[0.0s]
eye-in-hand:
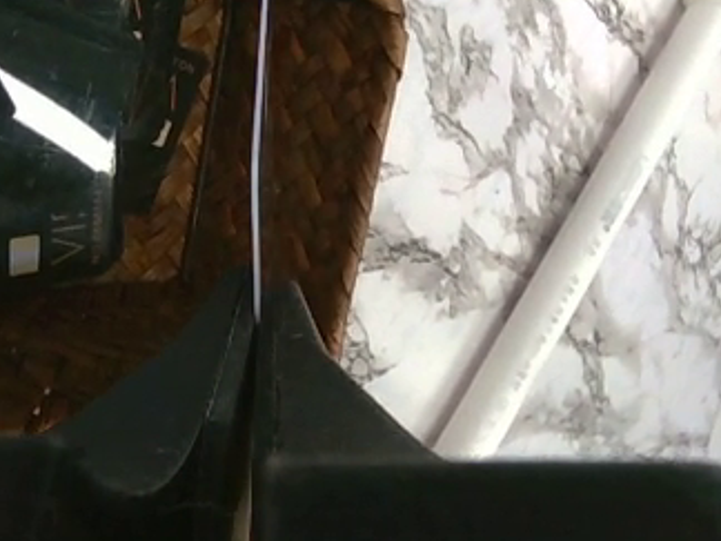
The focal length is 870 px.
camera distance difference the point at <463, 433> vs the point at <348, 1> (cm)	20.1
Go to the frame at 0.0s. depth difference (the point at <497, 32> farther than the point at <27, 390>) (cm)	18.0
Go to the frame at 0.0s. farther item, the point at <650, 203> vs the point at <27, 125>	point at <650, 203>
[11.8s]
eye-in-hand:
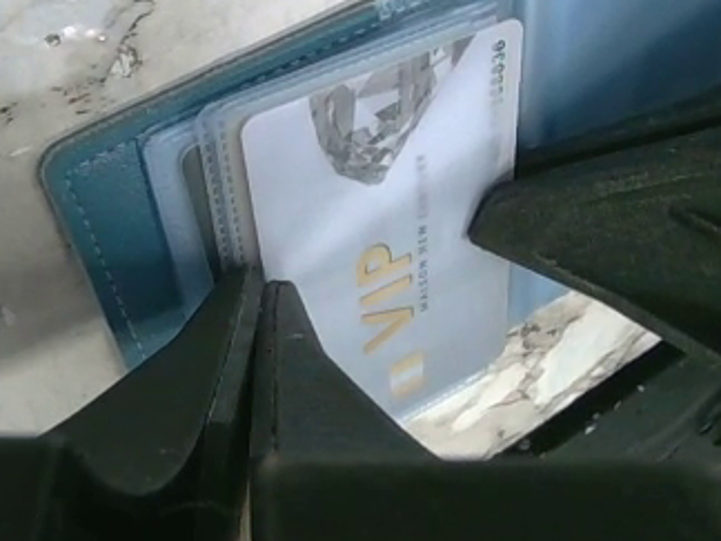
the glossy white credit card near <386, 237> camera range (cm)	16.1
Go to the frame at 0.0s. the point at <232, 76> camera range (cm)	26.6
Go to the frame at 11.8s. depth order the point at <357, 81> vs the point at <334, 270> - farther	point at <334, 270>
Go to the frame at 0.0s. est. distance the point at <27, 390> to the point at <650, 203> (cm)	41.9
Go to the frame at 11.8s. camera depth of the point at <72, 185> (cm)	12.3
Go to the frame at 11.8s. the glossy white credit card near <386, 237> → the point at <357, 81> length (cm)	3.4
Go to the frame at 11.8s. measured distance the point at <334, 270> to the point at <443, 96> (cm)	3.7
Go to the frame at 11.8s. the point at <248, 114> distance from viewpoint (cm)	12.9
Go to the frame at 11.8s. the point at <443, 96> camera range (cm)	14.9
